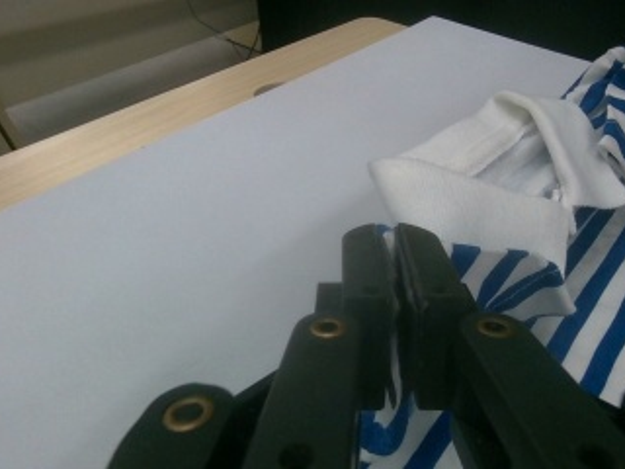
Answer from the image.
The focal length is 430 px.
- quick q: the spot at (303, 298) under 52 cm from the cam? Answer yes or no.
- yes
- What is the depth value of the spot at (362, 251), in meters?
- approx. 0.096 m
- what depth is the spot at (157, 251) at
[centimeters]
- approx. 24.5 cm
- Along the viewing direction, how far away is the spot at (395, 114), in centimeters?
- approx. 34.6 cm
